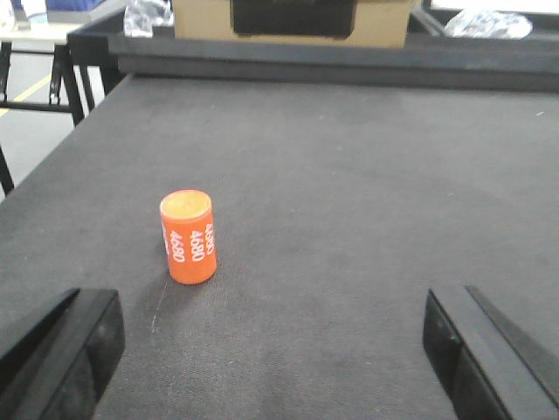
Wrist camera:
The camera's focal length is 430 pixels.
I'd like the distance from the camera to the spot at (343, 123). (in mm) ~737 millimeters.
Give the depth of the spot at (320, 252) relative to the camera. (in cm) ~46.2 centimeters.
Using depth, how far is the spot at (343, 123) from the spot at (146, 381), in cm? ~52.8 centimeters.
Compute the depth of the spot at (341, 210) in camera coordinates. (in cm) ~52.8 centimeters.
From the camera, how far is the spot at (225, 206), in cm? ~52.7 centimeters.
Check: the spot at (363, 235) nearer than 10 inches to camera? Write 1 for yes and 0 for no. 0
